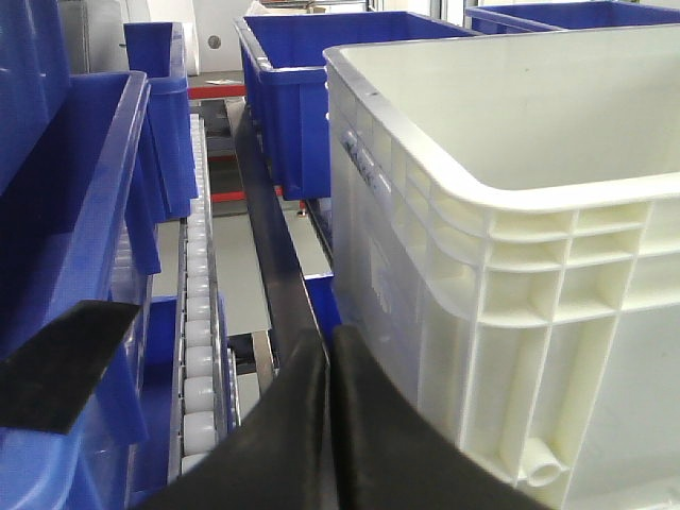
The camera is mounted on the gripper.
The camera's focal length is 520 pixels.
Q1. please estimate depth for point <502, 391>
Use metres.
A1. about 0.216 m

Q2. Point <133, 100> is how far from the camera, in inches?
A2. about 16.5 in

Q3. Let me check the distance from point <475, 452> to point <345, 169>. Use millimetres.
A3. about 188 mm

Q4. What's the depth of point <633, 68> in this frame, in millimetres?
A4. about 451 mm

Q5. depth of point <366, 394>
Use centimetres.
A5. about 8.8 cm

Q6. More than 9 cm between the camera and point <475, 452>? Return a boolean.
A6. true

